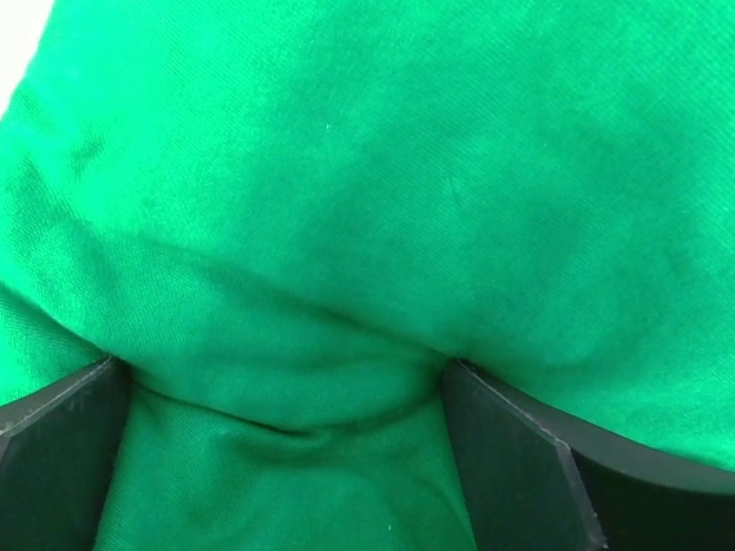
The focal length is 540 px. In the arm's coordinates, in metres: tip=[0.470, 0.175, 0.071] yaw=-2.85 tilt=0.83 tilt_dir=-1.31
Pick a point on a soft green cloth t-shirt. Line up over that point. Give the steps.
Soft green cloth t-shirt: pixel (289, 193)
Where the gripper would land: (284, 374)
Offset right in the picture ≈ 0.001 m
Offset up in the picture ≈ 0.044 m
Picture right, in the arm's axes = (cos(yaw), sin(yaw)) = (cos(-2.85), sin(-2.85)) = (-0.958, -0.287)
Picture up, in the arm's axes = (-sin(yaw), cos(yaw)) = (0.287, -0.958)
Move = offset right × picture right + offset up × picture up = 0.001 × (-0.958, -0.287) + 0.044 × (0.287, -0.958) = (0.012, -0.042) m
Goal = tip + move = (0.470, 0.175) + (0.012, -0.042) = (0.482, 0.133) m
Length of the move = √(0.012² + (-0.042)²) = 0.044 m
Lined up before moving (within 0.02 m)? 0.044 ≥ 0.02, so no
